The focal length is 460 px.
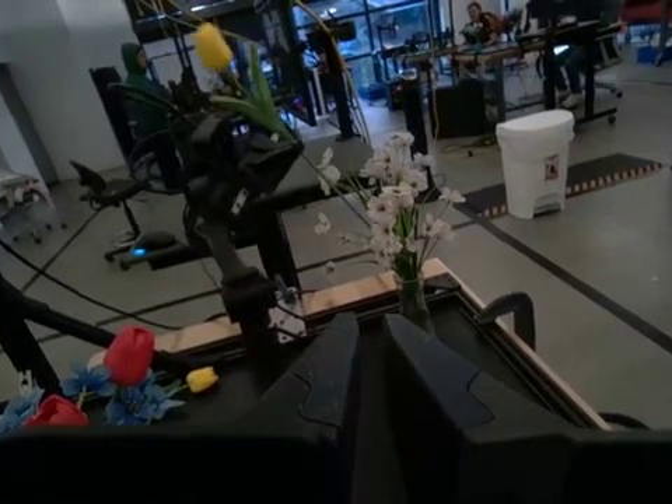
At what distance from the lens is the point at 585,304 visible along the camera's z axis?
2081mm

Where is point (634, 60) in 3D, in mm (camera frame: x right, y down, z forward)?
(3817, -2443, 5817)

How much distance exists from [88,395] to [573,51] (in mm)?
5244

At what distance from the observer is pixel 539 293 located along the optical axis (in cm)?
223.2

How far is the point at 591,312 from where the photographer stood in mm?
2024

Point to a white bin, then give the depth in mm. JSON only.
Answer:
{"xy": [535, 160], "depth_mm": 2795}

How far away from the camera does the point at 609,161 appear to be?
3.548 metres

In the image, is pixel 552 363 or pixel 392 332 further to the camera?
pixel 552 363

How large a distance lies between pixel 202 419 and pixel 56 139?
6.088 m

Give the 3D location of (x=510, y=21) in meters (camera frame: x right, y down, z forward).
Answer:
(1.819, -2.409, 4.753)

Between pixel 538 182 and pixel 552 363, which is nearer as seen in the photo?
pixel 552 363

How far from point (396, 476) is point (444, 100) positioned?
491.4 centimetres

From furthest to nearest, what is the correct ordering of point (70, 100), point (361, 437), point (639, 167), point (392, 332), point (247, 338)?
1. point (70, 100)
2. point (639, 167)
3. point (247, 338)
4. point (361, 437)
5. point (392, 332)

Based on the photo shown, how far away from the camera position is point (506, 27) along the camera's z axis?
187.97 inches

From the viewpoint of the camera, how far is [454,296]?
0.837 metres

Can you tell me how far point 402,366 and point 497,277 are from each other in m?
2.510

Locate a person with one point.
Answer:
(140, 73)

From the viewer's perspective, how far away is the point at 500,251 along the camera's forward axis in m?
2.686

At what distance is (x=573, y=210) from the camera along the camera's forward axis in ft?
9.666
